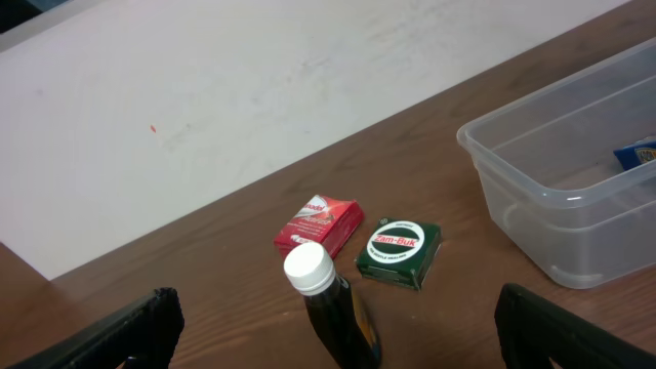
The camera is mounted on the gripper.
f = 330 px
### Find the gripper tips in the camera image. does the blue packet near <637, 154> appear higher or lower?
higher

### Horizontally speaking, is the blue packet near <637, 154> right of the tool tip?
yes

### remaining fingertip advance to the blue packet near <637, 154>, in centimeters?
roughly 19.4 cm

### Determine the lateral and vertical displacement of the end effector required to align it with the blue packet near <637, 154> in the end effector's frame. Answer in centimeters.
right: 26.2 cm; down: 2.8 cm

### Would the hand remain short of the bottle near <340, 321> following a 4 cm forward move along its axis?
yes

